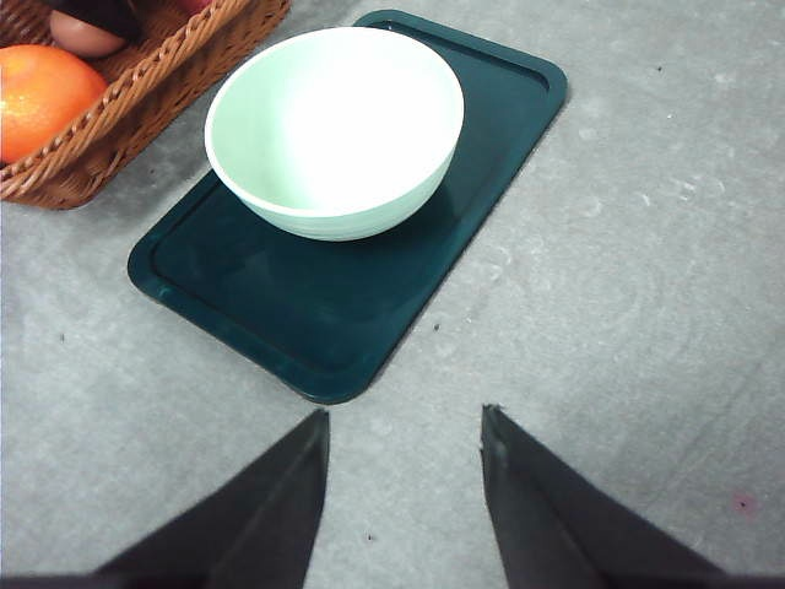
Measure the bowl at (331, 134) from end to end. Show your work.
Actual size ≈ 12.8 cm
Edge pixels: (218, 90), (447, 167)
Size in pixels = √((447 - 218)² + (167 - 90)²) = 242 px
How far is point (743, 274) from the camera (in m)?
0.297
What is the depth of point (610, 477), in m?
0.254
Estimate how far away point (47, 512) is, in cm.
26.3
